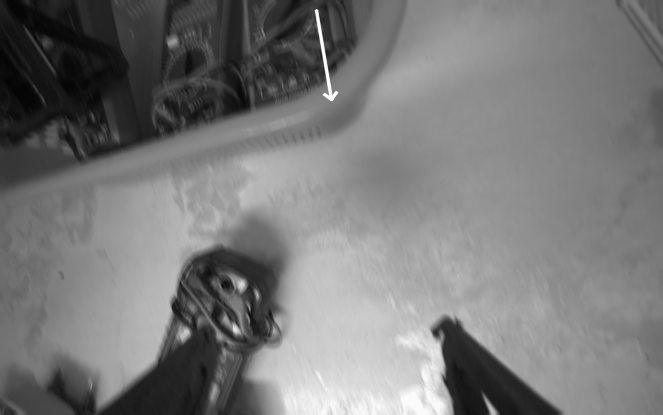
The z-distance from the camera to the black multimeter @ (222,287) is 7 inches.
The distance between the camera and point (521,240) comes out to 6 inches.
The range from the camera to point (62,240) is 12 inches.
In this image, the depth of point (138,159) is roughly 6 inches.
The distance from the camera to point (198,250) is 10 inches.
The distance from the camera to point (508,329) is 6 inches.
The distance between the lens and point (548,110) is 7 inches.
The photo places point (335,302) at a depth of 8 inches.
